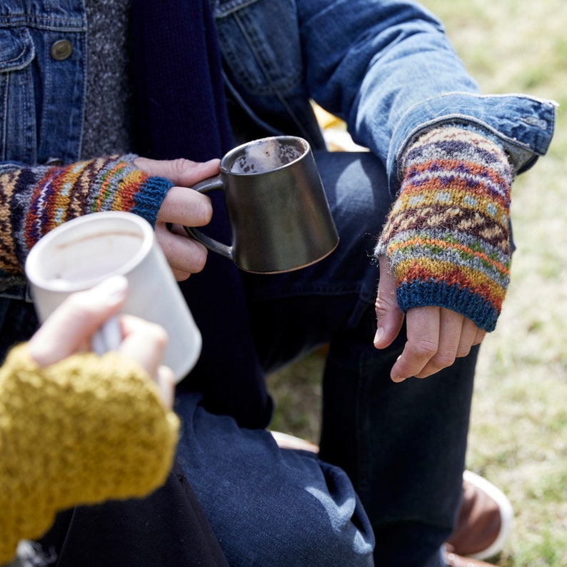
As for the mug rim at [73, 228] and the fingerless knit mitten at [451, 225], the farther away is the fingerless knit mitten.
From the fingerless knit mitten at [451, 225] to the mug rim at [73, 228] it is 0.280 m.
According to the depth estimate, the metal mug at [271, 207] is 0.784 m from the camera.
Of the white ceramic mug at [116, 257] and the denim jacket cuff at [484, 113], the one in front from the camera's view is the white ceramic mug.
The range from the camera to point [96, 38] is 0.903 m.
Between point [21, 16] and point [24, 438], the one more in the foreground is point [24, 438].
